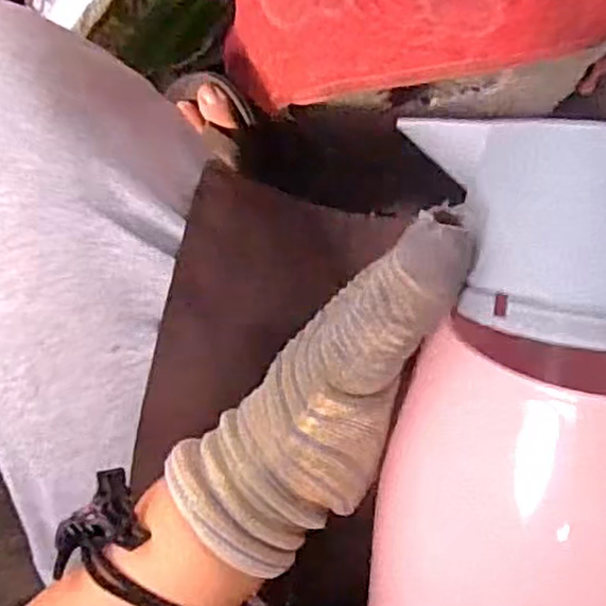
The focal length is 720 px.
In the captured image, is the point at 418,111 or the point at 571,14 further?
the point at 418,111

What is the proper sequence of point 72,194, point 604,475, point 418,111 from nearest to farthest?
1. point 604,475
2. point 72,194
3. point 418,111

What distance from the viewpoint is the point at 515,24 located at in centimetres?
34.8

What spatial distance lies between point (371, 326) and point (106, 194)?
0.494ft

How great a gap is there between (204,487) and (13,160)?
0.146 m

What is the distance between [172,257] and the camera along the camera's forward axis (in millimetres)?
322

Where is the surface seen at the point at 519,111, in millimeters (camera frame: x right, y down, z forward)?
(157, -137, 499)

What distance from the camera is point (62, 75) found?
0.311 metres

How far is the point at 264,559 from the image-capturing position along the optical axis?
252 millimetres

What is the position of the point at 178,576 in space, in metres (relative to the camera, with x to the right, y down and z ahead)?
(-0.039, 0.091, 0.249)

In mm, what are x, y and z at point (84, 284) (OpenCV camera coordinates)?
(-85, -7, 306)

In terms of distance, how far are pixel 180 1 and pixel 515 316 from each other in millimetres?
482

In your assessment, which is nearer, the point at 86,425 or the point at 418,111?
the point at 86,425

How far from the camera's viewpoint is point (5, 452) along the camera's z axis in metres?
0.334

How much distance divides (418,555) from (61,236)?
18.3 cm

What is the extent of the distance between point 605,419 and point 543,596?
0.068 m

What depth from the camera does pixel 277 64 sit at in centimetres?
36.9

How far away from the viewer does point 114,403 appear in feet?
1.035

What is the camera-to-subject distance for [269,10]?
368mm

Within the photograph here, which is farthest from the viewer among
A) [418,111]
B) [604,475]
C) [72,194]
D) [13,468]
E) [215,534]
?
[418,111]

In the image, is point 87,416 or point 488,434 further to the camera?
point 87,416

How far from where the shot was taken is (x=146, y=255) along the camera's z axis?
31.5cm

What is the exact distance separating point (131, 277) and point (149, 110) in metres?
0.082
